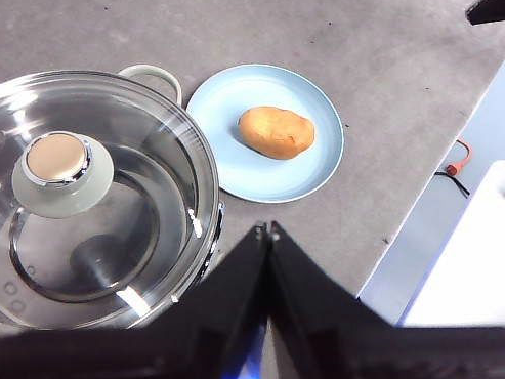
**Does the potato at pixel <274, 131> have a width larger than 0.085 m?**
nope

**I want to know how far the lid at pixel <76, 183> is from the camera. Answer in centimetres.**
33.5 cm

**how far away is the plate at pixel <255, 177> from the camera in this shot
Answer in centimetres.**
56.7 cm

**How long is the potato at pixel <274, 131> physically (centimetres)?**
8.7 cm

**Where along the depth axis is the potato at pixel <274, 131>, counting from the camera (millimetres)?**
545 mm

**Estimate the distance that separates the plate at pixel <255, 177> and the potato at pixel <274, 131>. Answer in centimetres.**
6.4 cm

